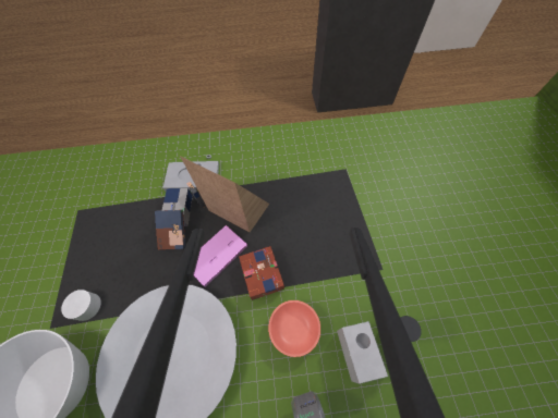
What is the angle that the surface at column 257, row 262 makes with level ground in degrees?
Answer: 0
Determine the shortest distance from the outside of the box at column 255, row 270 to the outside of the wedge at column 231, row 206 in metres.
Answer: 0.05
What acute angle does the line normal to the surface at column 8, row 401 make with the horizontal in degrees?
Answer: 18
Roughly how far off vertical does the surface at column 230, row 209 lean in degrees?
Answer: 0
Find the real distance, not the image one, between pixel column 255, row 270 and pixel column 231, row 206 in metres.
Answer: 0.12
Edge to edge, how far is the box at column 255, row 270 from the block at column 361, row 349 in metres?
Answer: 0.11
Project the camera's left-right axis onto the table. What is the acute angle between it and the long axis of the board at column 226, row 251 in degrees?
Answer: 47
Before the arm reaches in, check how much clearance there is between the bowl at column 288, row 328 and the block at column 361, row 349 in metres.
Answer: 0.03
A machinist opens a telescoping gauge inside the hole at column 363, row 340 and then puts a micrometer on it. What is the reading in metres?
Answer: 0.02
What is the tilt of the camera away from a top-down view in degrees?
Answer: 30
